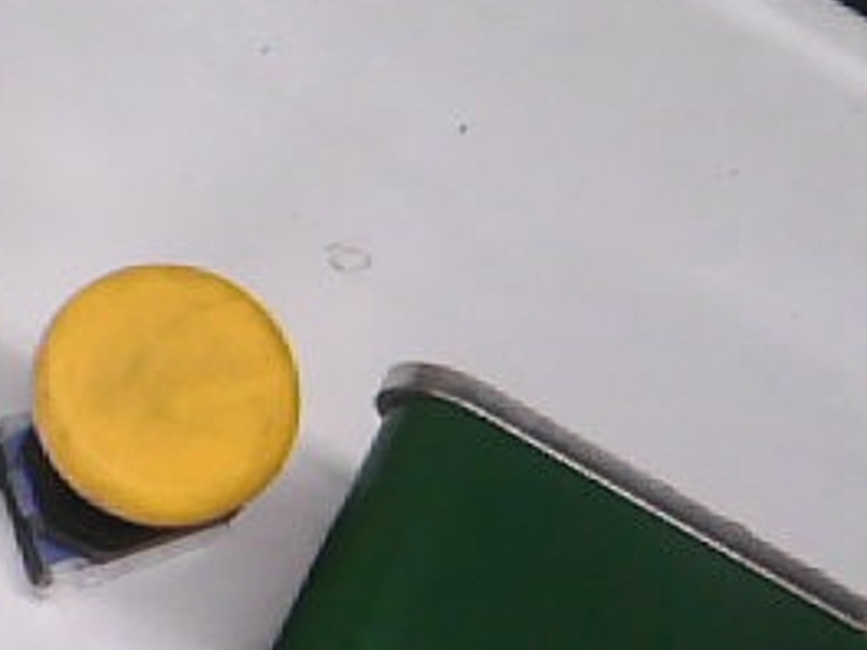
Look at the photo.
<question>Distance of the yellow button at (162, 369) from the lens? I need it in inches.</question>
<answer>Roughly 8.8 inches from the viewpoint.</answer>
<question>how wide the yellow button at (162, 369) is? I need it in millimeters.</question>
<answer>Approximately 37 millimeters.</answer>
